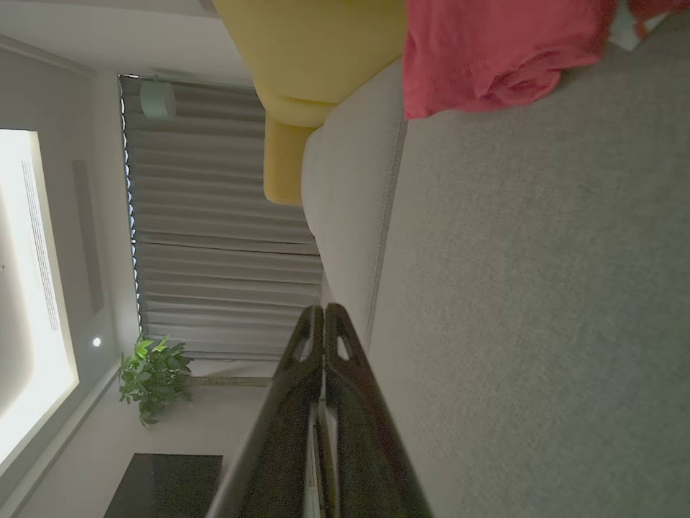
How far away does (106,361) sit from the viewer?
11.848 ft

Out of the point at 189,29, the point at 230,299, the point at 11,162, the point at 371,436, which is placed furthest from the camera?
the point at 230,299

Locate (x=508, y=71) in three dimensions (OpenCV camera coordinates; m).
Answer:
(0.069, -0.080, 0.160)

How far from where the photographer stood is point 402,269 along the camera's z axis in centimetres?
33.3

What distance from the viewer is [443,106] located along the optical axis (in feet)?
0.660

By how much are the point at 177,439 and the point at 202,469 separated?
1.549ft

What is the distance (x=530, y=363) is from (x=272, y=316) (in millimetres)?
4004

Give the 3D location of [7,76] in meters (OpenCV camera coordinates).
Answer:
(-2.173, -1.187, 2.145)

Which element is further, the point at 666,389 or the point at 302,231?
the point at 302,231

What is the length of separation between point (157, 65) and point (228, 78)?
52.6 centimetres

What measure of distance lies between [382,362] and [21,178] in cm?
311.1

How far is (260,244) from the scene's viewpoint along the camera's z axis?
12.290 feet

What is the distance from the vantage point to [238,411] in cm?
326.6

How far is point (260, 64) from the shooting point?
942mm

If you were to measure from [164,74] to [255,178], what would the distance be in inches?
44.71

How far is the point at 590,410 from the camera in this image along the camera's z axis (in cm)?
13.3

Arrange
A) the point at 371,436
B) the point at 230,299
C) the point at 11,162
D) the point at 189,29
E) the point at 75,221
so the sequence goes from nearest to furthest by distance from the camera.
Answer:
the point at 371,436 → the point at 189,29 → the point at 11,162 → the point at 75,221 → the point at 230,299

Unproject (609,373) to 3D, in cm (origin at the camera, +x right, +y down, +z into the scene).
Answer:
(9.5, 4.1, 12.8)

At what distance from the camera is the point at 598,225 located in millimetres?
139

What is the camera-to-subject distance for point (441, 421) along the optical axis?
0.744ft

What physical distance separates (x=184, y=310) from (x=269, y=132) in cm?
228.0

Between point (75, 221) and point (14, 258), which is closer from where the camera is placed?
point (14, 258)

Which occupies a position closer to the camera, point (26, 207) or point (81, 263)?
point (26, 207)
